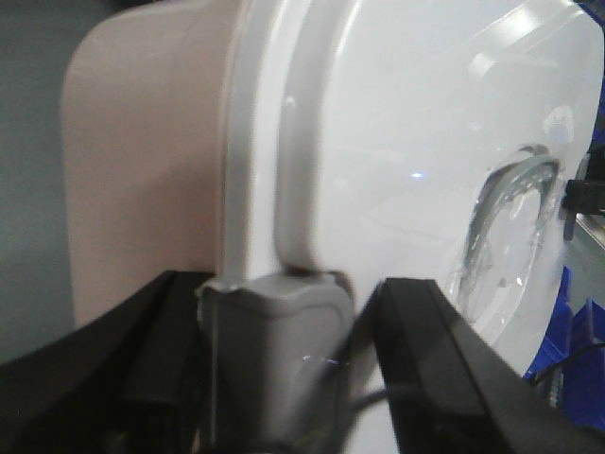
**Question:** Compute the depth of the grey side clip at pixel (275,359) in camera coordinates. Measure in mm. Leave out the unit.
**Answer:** 90

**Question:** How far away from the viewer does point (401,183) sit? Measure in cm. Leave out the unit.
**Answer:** 11.8

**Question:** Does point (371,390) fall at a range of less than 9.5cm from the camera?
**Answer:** no

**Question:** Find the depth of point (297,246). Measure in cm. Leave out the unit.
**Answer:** 9.7

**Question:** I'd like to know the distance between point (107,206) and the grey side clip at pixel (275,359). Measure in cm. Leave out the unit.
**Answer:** 7.2

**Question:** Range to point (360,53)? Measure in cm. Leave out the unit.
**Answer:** 9.4

